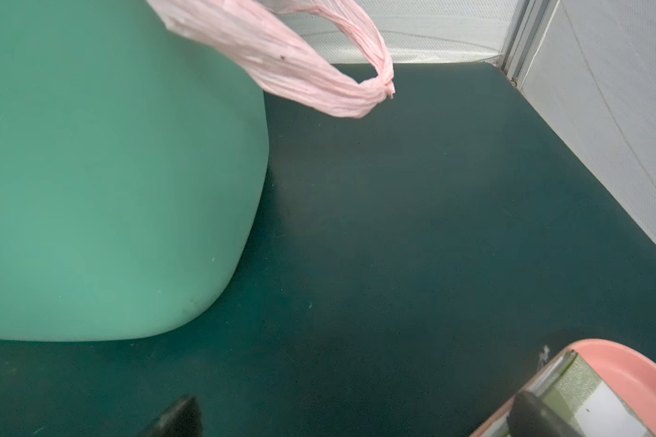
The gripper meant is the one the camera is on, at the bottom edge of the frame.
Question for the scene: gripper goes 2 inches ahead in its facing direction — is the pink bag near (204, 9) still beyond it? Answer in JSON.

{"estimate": false}

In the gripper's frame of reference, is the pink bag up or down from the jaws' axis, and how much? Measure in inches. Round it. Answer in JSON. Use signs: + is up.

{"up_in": 4}

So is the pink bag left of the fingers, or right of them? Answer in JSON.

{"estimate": "left"}

